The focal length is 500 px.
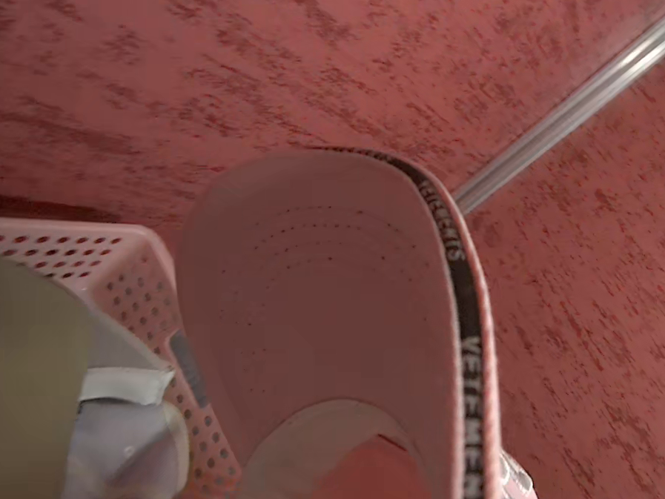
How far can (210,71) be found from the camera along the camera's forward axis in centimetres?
45.4

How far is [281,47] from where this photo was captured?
456mm

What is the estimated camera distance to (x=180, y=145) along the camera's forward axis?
1.693ft

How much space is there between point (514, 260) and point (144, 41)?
1.944ft

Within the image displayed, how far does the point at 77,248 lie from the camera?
48.6 cm

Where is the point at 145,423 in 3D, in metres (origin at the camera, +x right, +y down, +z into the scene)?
(-0.142, 0.133, 0.467)

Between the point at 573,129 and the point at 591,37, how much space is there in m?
0.166

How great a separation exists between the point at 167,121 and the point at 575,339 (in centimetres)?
60.7

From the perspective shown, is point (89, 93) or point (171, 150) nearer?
point (89, 93)

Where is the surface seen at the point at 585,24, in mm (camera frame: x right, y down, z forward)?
(325, -276, 589)

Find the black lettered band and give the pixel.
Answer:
[465,342]

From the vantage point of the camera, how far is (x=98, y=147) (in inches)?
19.13

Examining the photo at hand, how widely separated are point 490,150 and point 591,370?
0.361m

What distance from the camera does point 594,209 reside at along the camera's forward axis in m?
0.720

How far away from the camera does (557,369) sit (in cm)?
72.8

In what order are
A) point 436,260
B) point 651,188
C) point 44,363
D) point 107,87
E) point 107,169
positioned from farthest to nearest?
point 651,188 → point 107,169 → point 107,87 → point 44,363 → point 436,260

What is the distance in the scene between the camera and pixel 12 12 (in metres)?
0.370

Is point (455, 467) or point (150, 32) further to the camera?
point (150, 32)
